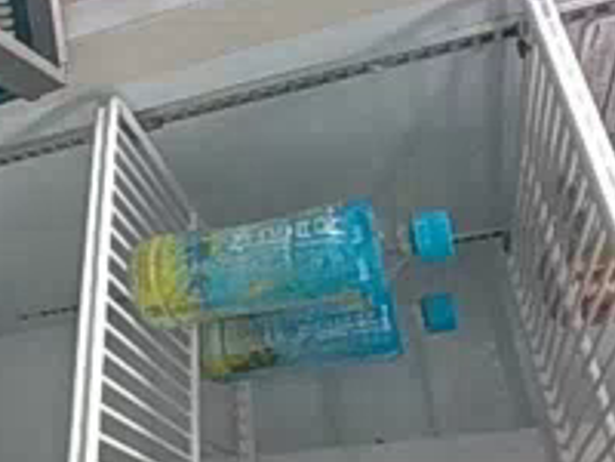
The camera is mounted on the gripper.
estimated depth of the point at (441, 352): 69 centimeters.
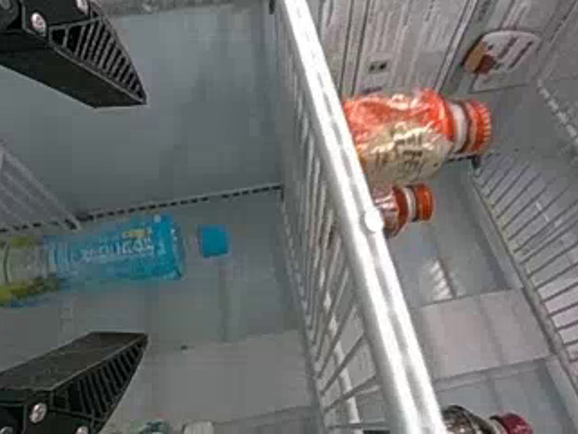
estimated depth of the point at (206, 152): 46 centimeters.
